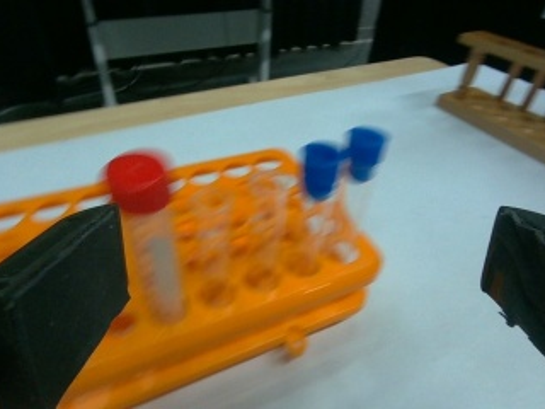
How far from the camera would you say the spot at (x=240, y=116) is?
A. 16.0 inches B. 7.5 inches C. 34.1 inches
Answer:
A
Find the distance between the spot at (x=147, y=336) and the camera.
A. 6.0 inches B. 2.8 inches C. 1.3 inches D. 13.0 inches
Answer:
A
What's the camera's distance to the spot at (x=450, y=28)?
A. 28.9 inches B. 45.5 inches C. 112.9 inches D. 71.7 inches
Answer:
B
camera-to-spot at (x=162, y=48) minus camera-to-spot at (x=438, y=53)?
A. 15.8 inches B. 8.0 inches
Answer:
A
What's the distance to the spot at (x=22, y=261) from the camera position?
A. 2.5 inches B. 1.7 inches C. 0.8 inches D. 1.1 inches
Answer:
A
The spot at (x=240, y=116) is how far from the spot at (x=97, y=254)?
A. 8.0 inches B. 13.7 inches
Answer:
B
